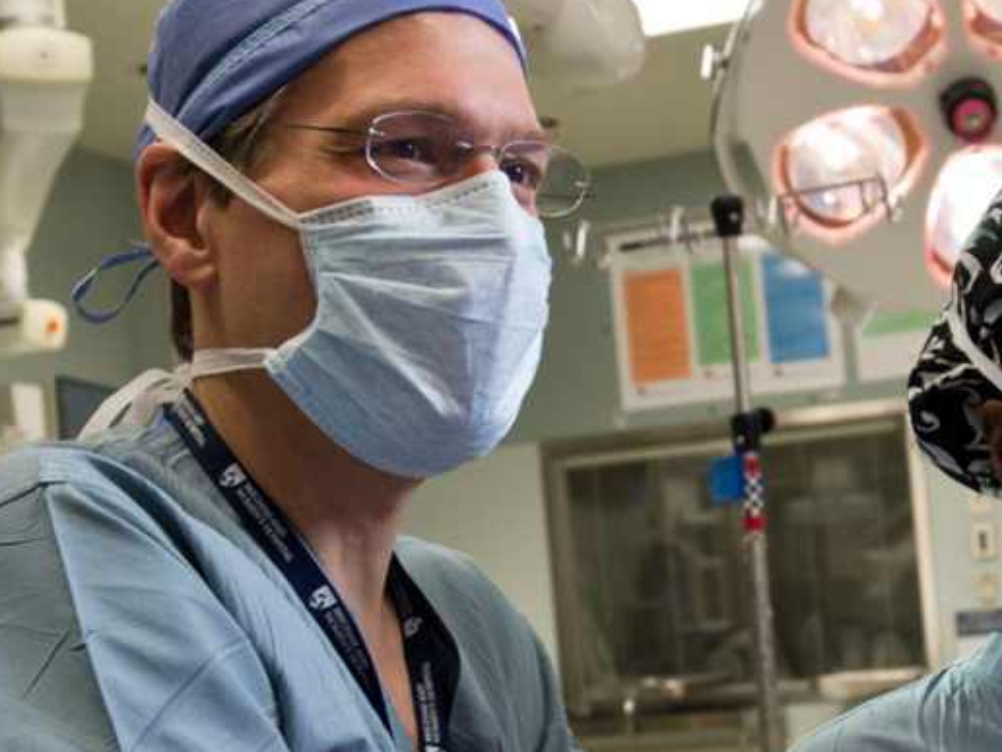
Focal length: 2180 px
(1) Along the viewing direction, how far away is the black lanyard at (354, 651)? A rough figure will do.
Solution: 1052mm
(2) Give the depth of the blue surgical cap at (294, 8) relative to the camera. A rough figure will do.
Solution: 1049mm
